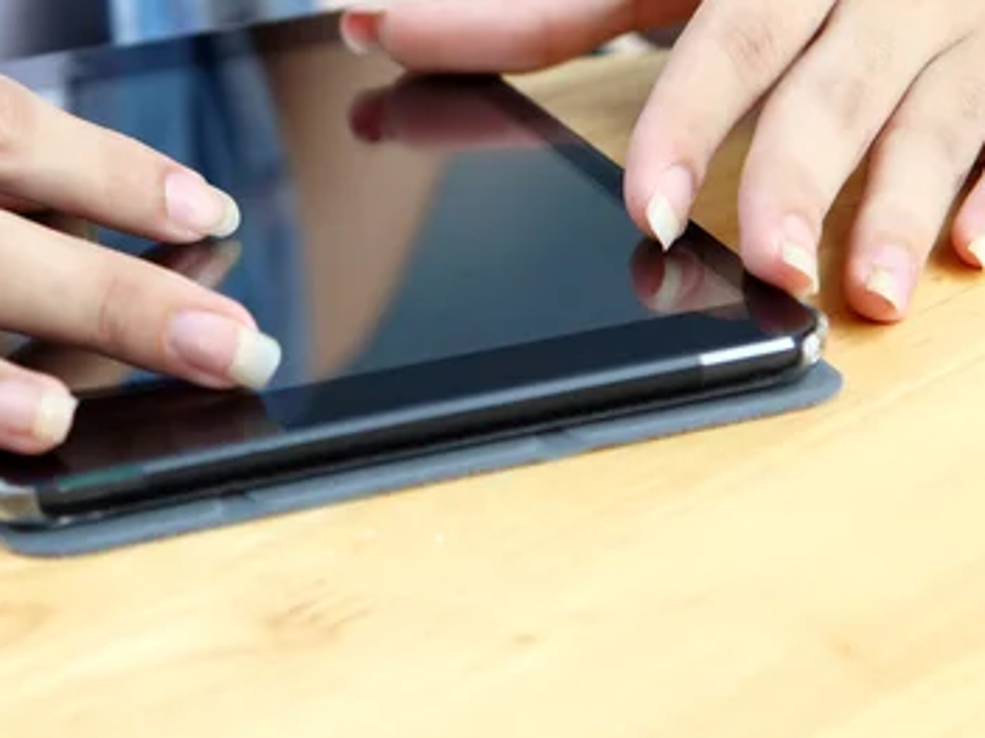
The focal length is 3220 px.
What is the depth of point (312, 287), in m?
0.518
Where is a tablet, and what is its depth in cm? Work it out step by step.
Location: (377, 276)
Opposite edges: (15, 343), (815, 310)
Size in pixels = √((815 - 15)² + (343 - 310)²) = 801 px
Real size ≈ 12.9 cm
Distance = focal length × real size / size in pixels = 3220 × 12.9 / 801 = 51.9 cm
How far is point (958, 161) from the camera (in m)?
0.562
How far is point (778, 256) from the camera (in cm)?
51.5
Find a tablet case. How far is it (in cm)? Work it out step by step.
Location: (399, 472)
Opposite edges: (4, 540), (837, 388)
Size in pixels = √((837 - 4)² + (540 - 388)²) = 847 px
Real size ≈ 12.7 cm
Distance = focal length × real size / size in pixels = 3220 × 12.7 / 847 = 48.3 cm
